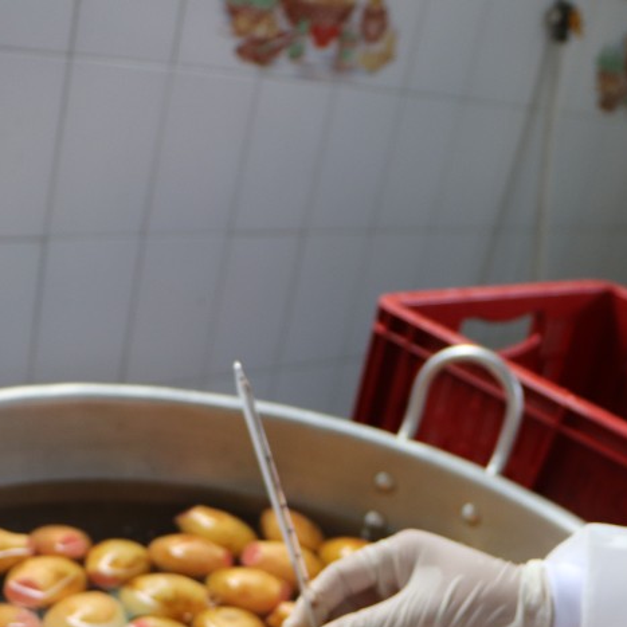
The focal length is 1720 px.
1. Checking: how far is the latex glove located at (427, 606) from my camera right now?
Somewhere near 0.970 metres.
